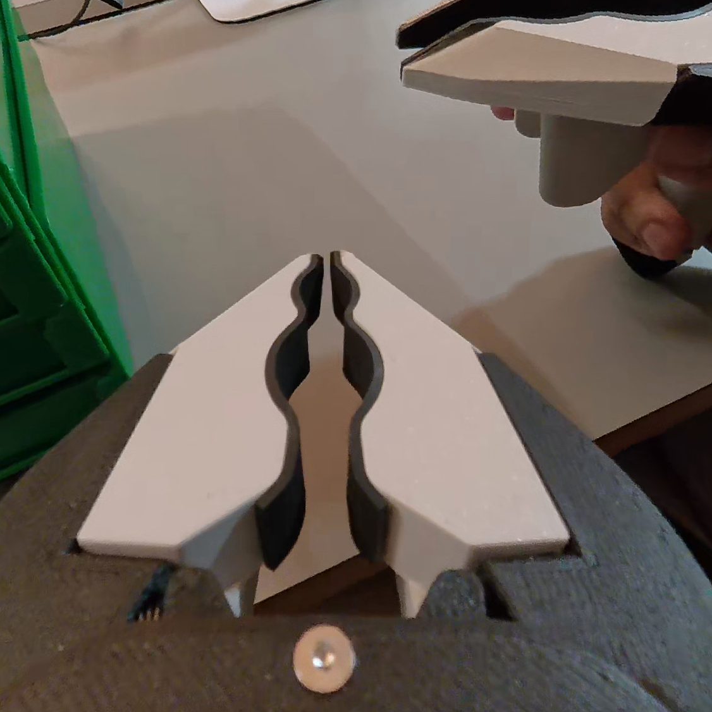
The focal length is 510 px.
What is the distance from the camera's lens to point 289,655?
0.053 metres

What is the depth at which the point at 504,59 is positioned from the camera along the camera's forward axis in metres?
0.124

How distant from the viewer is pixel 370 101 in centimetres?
34.3

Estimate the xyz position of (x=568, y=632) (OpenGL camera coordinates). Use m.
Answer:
(0.023, -0.030, -0.060)

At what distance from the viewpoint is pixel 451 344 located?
10.1cm

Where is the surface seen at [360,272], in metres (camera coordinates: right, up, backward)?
(0.001, 0.021, -0.121)

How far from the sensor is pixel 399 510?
0.237 feet

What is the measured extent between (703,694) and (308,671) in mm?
40

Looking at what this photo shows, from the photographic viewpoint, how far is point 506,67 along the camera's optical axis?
12.5 cm

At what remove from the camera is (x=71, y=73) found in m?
0.415

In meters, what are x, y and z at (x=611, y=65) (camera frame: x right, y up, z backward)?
(0.060, 0.070, -0.118)

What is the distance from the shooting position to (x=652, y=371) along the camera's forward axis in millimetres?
206

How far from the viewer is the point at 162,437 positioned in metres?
0.079
